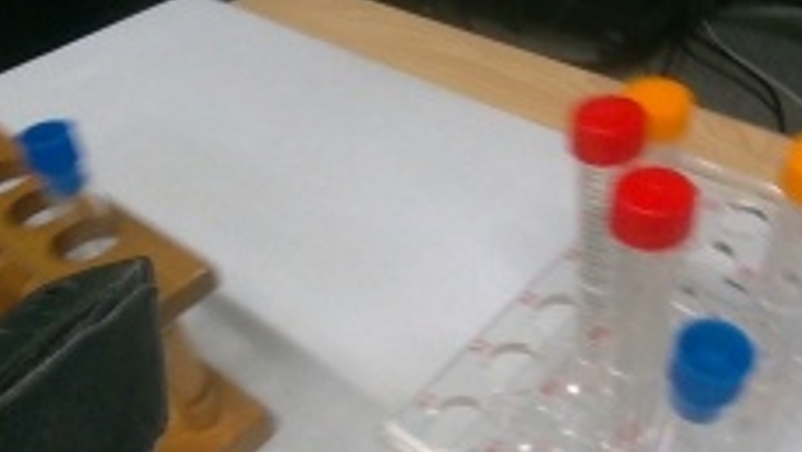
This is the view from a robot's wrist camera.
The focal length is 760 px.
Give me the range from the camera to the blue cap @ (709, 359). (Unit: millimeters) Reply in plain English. The blue cap @ (709, 359) is at a depth of 154 mm.
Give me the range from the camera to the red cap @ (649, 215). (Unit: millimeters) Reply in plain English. The red cap @ (649, 215) is at a depth of 173 mm.
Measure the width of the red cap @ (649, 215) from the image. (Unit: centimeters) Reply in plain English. The red cap @ (649, 215) is approximately 1.8 cm in width.
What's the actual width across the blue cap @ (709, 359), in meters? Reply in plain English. Edge to edge, the blue cap @ (709, 359) spans 0.015 m.
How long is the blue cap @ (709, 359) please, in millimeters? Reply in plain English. Physically, the blue cap @ (709, 359) is about 22 mm in length.
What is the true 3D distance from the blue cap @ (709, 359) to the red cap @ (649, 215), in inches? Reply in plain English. The actual distance between the blue cap @ (709, 359) and the red cap @ (649, 215) is close to 1.4 in.
